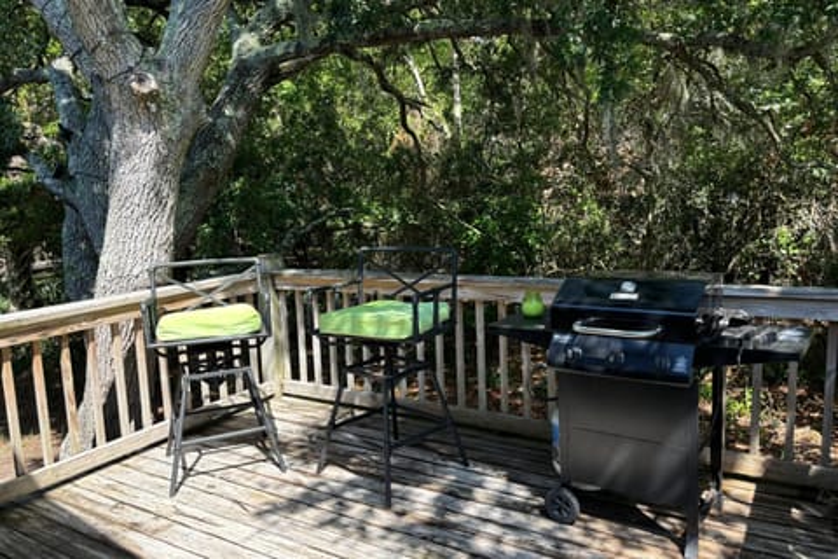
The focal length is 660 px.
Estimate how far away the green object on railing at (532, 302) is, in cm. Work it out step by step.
Opposite edges: (532, 290), (532, 318)
True size ~ 11.5 cm
Size in pixels = 318 - 290 = 28 px
Depth = focal length * true size / size in pixels = 660 * 11.5 / 28 = 271.1 cm
